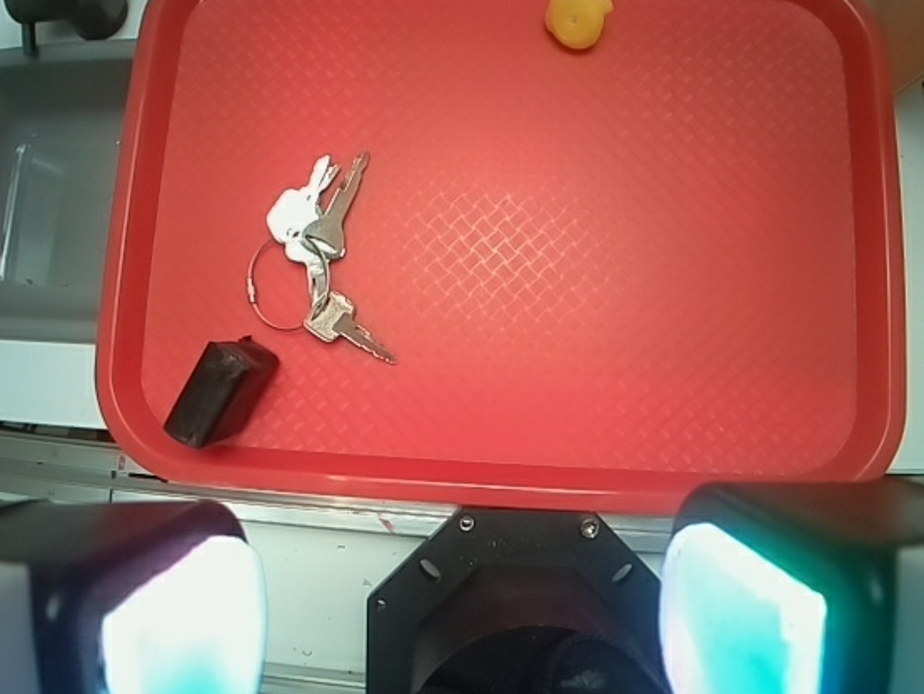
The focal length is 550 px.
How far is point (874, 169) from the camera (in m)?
0.28
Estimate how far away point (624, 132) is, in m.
0.30
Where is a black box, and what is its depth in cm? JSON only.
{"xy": [220, 391], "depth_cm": 24.8}
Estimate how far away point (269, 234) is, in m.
0.30
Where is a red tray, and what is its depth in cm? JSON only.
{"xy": [637, 344], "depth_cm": 29.1}
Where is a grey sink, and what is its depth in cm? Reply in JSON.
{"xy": [20, 212], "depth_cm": 32.2}
